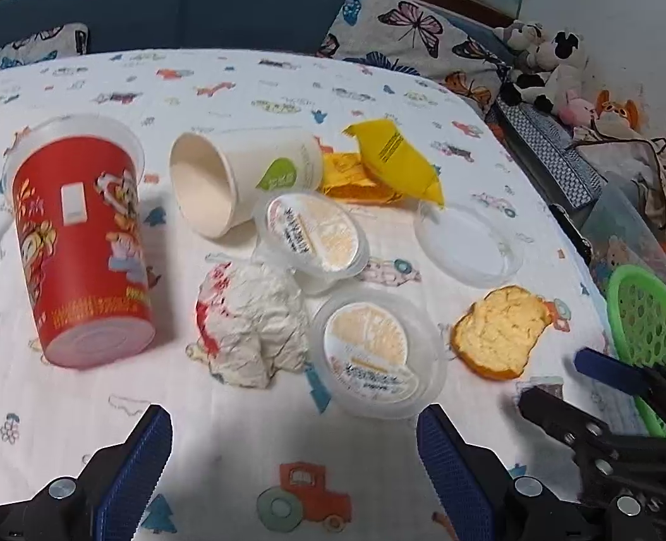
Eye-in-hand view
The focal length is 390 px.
the camera and the red cup @ (81, 246) less than 80 millimetres apart? Reply YES or NO.
Answer:
NO.
What's the depth to the yellow wrapper @ (394, 157)?
Answer:
259 millimetres.
Estimate the camera's range to pixel (189, 238).
Answer:
238 millimetres.
The bread slice @ (502, 331) to the red cup @ (81, 246), how far?
Answer:
240 millimetres.
How far is the blue sofa @ (167, 12) beyond the printed cloth @ (230, 480) as seen from the camera?
Answer:
784 millimetres.
How far does the camera sit from the tipped white paper cup @ (242, 176)?
Answer:
205 millimetres.
